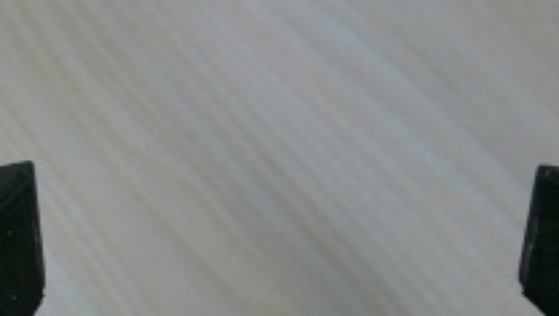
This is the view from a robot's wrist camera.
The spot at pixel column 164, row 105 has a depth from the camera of 0.236 m.
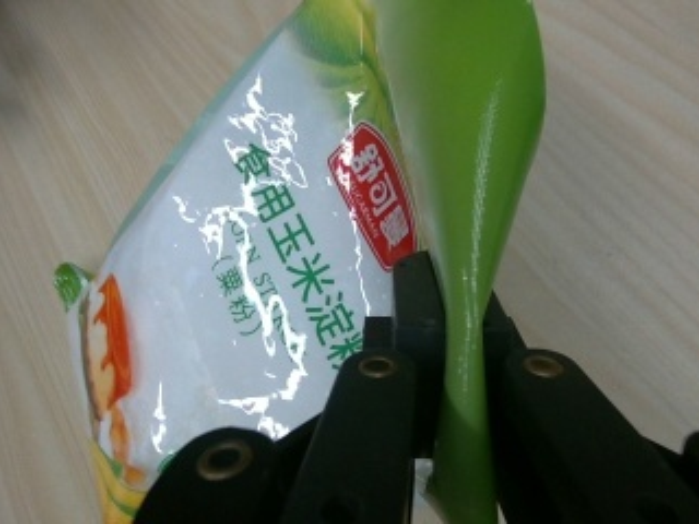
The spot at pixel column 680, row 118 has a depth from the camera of 0.175 m.
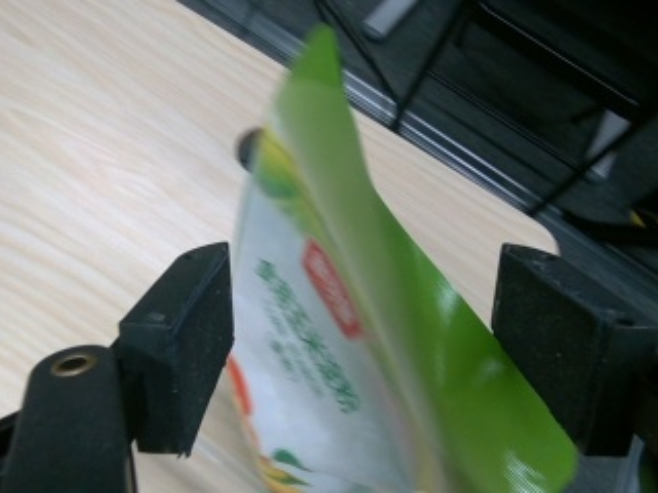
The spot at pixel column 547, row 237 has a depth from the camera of 0.388 m.
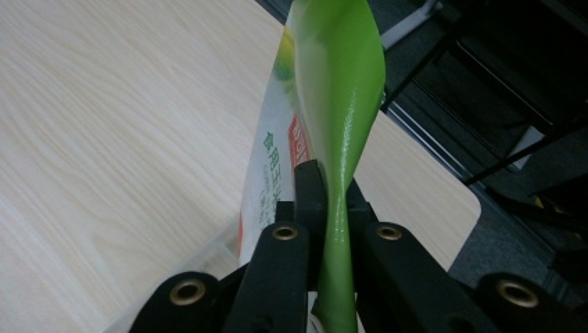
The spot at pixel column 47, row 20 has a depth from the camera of 0.376 m.
